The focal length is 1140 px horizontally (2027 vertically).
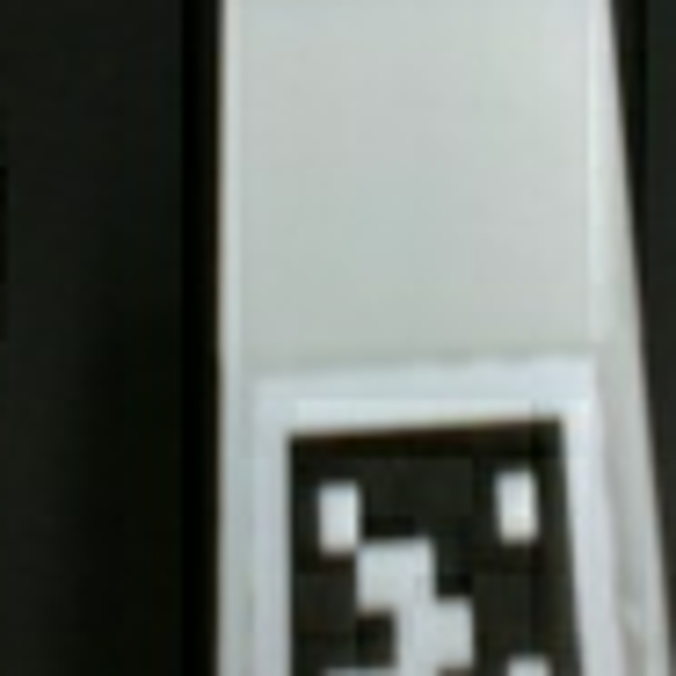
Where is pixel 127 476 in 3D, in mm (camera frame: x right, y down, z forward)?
(-20, 7, 108)

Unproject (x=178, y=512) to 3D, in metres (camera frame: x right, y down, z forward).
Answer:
(-0.015, 0.009, 0.107)

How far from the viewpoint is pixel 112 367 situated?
0.11m

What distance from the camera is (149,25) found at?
12.0cm

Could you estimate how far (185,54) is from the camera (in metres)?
0.12

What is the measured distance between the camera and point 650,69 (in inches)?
4.69

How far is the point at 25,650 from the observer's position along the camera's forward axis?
0.10m

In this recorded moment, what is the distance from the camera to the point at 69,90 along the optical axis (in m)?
0.12

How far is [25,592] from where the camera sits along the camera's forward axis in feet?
0.34

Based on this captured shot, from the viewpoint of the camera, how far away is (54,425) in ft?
0.36

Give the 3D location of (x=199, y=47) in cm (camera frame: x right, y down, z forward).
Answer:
(-1.4, -1.7, 12.0)

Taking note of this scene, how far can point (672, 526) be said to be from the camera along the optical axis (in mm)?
107
